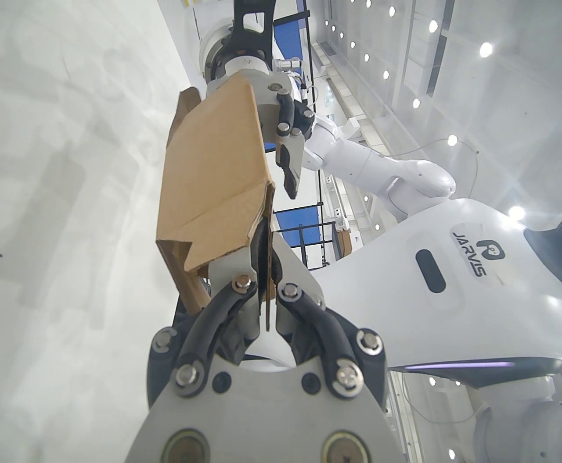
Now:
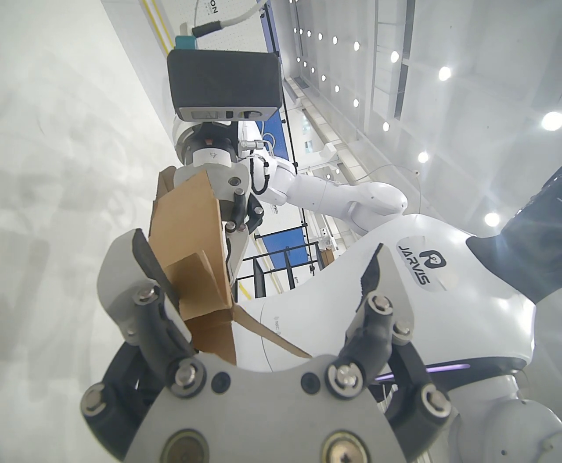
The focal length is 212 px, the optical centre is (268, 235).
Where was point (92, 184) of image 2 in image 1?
[121, 141]
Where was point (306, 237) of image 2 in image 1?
[320, 217]
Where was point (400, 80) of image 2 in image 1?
[436, 53]
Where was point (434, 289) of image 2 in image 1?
[490, 282]
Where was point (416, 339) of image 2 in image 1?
[464, 333]
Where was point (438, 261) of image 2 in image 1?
[496, 252]
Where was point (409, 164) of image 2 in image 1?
[437, 147]
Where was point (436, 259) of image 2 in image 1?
[494, 250]
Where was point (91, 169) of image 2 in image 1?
[120, 124]
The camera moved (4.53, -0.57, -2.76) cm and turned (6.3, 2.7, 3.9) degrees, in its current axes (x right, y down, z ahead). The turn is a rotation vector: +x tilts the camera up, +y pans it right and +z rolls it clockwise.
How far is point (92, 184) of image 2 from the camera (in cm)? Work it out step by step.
Same point in image 1: (121, 141)
Lens distortion: too large to triangulate
Estimated depth ≈ 30.3 cm
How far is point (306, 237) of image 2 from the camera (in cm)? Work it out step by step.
Same point in image 1: (320, 217)
Lens distortion: small
With the camera's turn undone = (320, 217) rotated by (-6.3, -2.7, -3.9) degrees = (309, 237)
Disparity in x = 309 - 306 = 3 px, too small to triangulate
Estimated depth ≈ 420.1 cm
